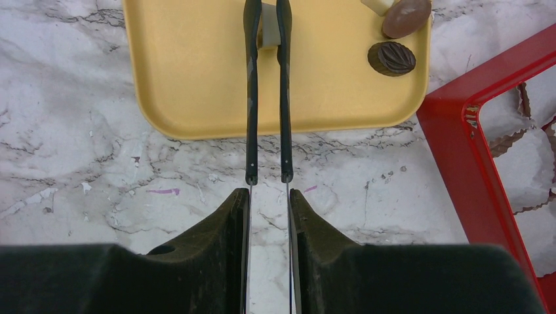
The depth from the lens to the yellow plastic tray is 209 mm.
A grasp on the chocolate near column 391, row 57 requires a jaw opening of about 35 mm.
